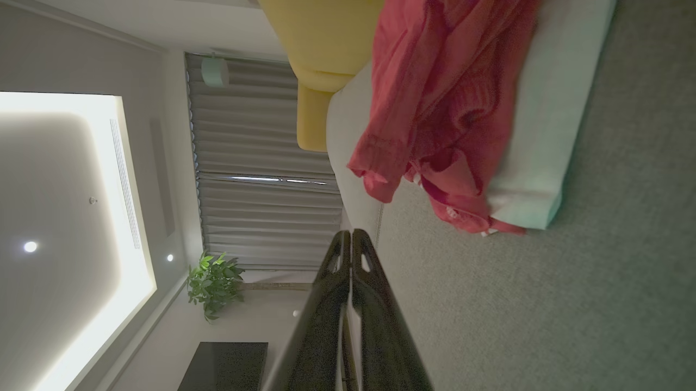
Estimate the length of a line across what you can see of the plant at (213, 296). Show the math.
Real size ≈ 72.0 cm
Edge pixels: (213, 319), (215, 260)
Apparent size = √((215 - 213)² + (319 - 260)²) = 59 px
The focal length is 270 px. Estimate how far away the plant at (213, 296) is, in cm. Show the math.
Distance from the camera = focal length × real size / apparent size = 270 × 72.0 / 59 = 329.5 cm
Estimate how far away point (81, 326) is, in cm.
221.8
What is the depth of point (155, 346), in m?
2.738
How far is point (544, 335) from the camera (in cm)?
12.6
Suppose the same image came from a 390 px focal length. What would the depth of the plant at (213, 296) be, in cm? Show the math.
Distance from the camera = focal length × real size / apparent size = 390 × 72.0 / 59 = 475.9 cm
